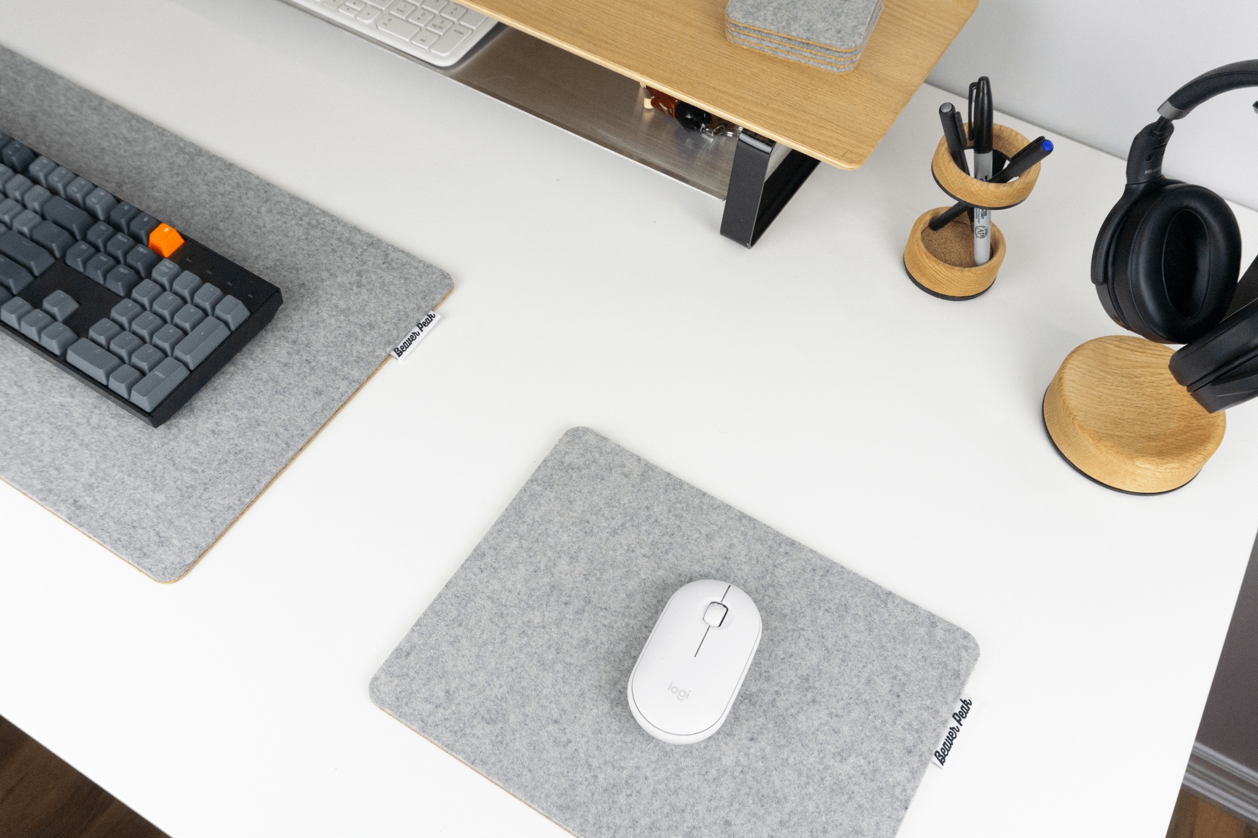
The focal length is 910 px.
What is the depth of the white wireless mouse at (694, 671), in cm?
48.0
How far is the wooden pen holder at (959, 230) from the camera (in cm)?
65.5
